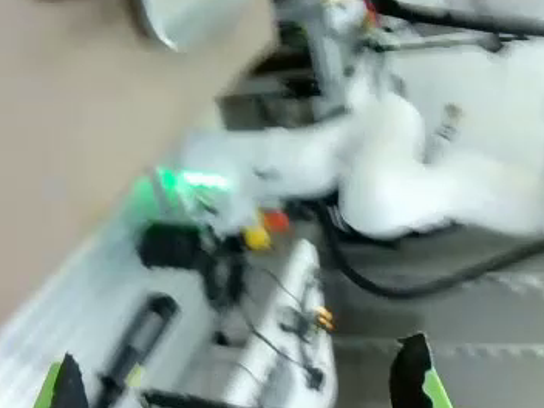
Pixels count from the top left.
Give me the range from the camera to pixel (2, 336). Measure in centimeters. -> 59.2 centimeters
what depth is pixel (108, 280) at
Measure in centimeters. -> 79.3 centimeters
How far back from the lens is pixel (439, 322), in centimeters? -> 343.2 centimeters
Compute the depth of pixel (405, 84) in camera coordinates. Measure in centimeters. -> 367.8 centimeters
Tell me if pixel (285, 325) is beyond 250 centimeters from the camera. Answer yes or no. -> No
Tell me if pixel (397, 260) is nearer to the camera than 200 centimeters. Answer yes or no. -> No
